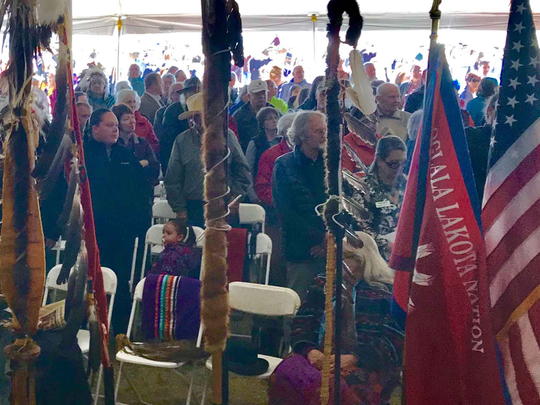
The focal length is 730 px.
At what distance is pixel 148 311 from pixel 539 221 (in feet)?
7.37

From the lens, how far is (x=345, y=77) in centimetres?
251

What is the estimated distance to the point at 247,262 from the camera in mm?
5607

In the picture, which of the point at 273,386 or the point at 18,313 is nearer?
the point at 18,313

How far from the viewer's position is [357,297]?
3877 millimetres

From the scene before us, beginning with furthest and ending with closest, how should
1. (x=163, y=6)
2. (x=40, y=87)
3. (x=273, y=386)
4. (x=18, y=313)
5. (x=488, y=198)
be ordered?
(x=163, y=6) → (x=40, y=87) → (x=273, y=386) → (x=488, y=198) → (x=18, y=313)

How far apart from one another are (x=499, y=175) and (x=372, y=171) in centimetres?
171

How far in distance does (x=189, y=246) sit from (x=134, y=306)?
51 centimetres

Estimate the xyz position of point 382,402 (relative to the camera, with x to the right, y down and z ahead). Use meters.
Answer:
(0.55, 0.99, 3.73)

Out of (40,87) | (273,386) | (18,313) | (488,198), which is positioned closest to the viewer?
(18,313)

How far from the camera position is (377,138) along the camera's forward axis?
5.15 meters

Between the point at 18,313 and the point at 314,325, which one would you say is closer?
the point at 18,313

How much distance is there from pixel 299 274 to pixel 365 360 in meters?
1.18

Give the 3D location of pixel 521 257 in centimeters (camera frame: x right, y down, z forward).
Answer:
(95, 21, 287)

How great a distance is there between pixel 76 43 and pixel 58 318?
9.32m

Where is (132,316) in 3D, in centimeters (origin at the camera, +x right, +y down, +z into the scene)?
(-84, 69, 442)

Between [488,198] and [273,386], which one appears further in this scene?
[273,386]

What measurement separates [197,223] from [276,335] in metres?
1.45

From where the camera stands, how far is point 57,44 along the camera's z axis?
2339 millimetres

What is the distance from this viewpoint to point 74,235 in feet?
8.04

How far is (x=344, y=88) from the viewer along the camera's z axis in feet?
7.80

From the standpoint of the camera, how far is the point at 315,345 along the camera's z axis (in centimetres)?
380

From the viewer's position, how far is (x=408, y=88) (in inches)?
467
